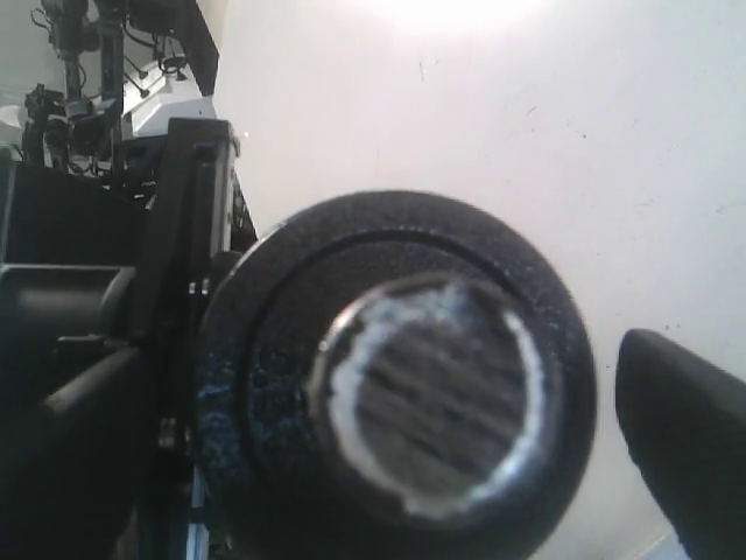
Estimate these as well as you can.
Prompt: Report the horizontal and vertical correction that brings the gripper in line with the plate at column 257, row 386. I need it in centimeters.
Response: 1.9 cm left and 1.8 cm up.

Prompt: please estimate depth for the plate at column 257, row 386
[1] 20.5 cm
[2] 9.6 cm
Response: 2

